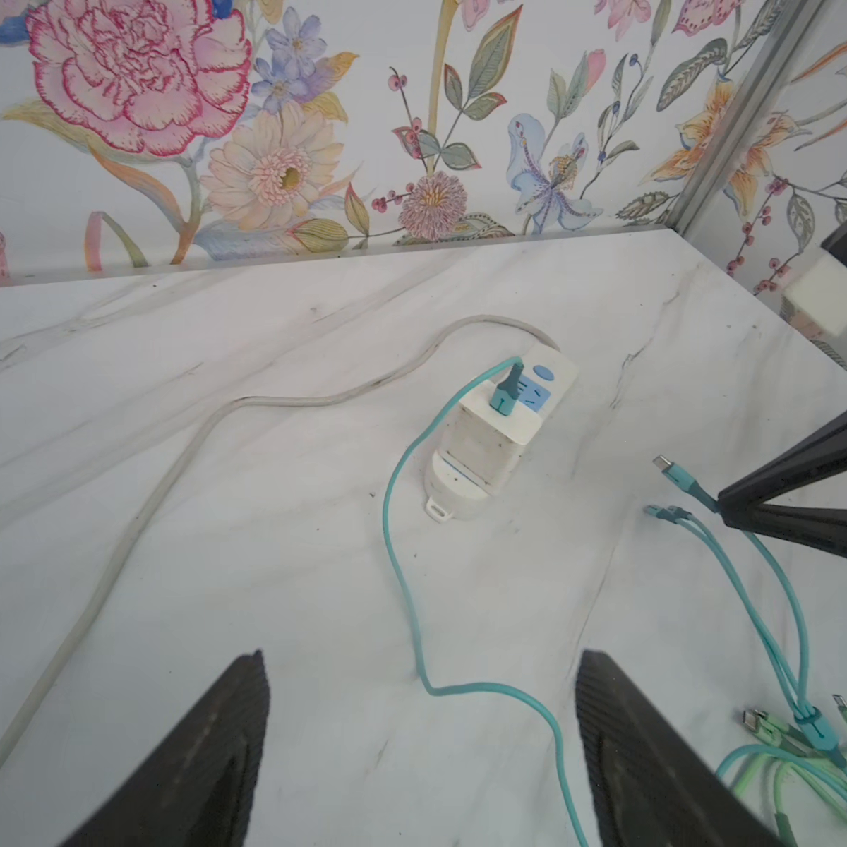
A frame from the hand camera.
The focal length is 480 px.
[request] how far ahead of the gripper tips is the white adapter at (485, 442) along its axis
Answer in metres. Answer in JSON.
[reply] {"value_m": 0.203}
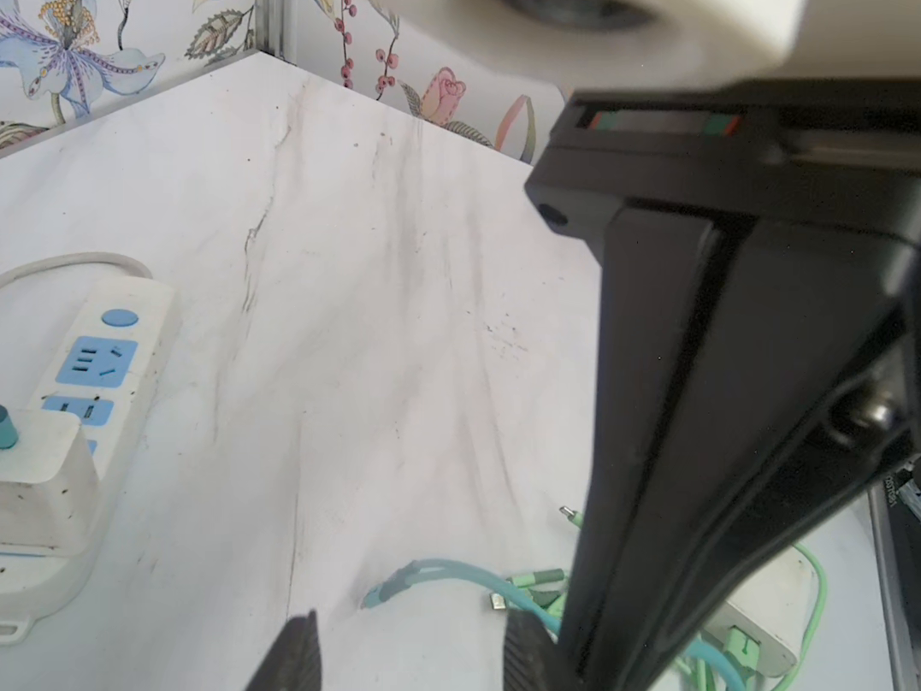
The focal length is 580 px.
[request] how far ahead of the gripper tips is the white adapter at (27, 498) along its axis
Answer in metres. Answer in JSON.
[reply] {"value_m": 0.107}
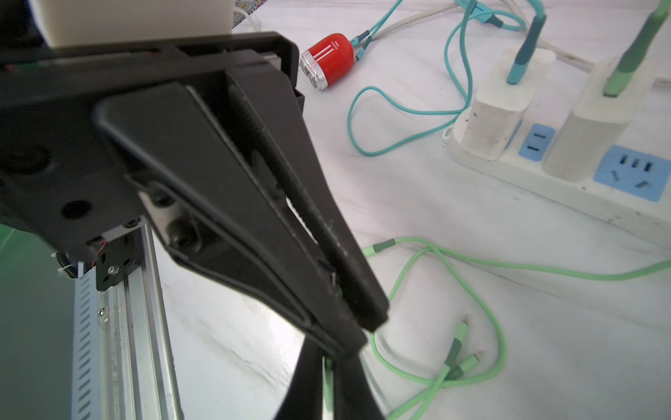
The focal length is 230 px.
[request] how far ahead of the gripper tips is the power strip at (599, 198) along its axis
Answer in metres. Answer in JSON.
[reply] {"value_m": 0.089}
